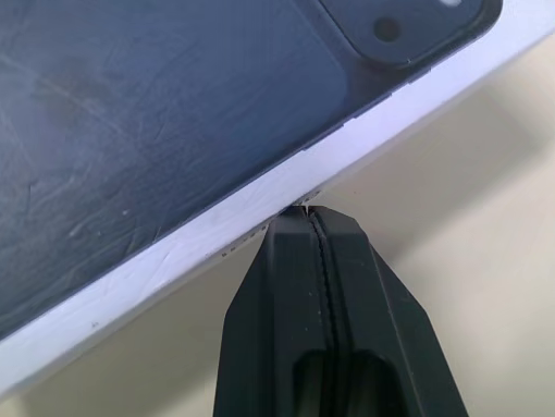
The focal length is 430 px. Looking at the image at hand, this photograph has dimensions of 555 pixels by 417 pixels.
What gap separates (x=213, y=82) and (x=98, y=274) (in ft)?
0.153

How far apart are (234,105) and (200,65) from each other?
1.2 centimetres

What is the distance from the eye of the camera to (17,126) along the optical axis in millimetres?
88

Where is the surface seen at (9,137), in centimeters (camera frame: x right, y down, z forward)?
(-5.6, -1.5, 8.7)

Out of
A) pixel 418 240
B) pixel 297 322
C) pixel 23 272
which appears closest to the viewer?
pixel 297 322

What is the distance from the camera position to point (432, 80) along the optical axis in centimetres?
9.6

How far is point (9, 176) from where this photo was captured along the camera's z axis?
86 millimetres

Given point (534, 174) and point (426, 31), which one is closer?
point (426, 31)

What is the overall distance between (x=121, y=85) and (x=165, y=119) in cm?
1.3

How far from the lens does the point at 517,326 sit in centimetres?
13.0

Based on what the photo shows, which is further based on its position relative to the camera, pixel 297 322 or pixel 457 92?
pixel 457 92

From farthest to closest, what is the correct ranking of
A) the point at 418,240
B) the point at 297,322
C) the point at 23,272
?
the point at 418,240, the point at 23,272, the point at 297,322

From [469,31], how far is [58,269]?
104 mm

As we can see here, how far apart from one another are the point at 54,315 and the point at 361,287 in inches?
2.28

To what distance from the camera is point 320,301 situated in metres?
0.067

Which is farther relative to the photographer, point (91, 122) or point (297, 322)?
point (91, 122)

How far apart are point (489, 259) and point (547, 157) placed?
4.4 cm

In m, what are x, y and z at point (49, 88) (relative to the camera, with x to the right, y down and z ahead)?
(-0.049, -0.026, 0.090)

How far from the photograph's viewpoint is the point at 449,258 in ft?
0.447

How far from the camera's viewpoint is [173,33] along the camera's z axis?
9.4 centimetres

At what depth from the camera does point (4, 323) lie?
3.17 inches

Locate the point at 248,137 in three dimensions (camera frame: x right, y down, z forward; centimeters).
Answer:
(-0.6, -1.5, 9.1)

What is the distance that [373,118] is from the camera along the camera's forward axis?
0.094 m
